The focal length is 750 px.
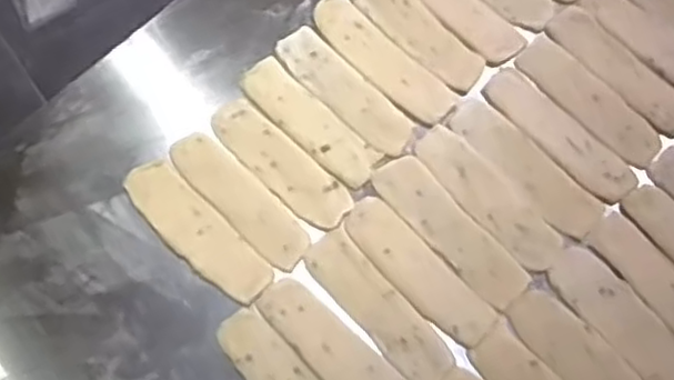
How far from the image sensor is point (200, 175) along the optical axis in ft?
2.765

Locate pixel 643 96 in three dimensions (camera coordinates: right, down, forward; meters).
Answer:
(0.352, -0.108, 0.851)

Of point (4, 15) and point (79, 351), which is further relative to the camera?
point (4, 15)

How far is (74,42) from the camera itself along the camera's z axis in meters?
1.901

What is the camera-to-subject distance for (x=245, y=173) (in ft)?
2.763

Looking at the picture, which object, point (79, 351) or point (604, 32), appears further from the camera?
point (604, 32)

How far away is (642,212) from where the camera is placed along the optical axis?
79.8 centimetres

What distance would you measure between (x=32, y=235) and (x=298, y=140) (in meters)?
0.308

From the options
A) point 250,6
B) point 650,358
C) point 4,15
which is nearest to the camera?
point 650,358

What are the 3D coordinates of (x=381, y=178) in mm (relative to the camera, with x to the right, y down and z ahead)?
(50, -13, 836)

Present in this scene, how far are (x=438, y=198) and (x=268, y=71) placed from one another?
255 millimetres

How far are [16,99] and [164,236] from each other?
46.27 inches

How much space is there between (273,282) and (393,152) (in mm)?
198

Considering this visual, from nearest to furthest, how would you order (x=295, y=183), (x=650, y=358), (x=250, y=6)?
1. (x=650, y=358)
2. (x=295, y=183)
3. (x=250, y=6)

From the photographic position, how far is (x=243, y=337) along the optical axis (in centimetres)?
76.8

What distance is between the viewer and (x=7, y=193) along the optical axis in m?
0.852

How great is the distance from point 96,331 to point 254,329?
16.8 cm

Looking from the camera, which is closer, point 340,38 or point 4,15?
point 340,38

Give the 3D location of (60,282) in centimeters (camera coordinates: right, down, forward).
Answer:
(-29.5, 9.9, 81.3)

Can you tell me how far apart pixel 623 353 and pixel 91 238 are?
1.880 feet

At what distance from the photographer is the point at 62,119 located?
88.2cm

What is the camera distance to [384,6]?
3.012ft

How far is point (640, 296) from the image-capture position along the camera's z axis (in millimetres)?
766
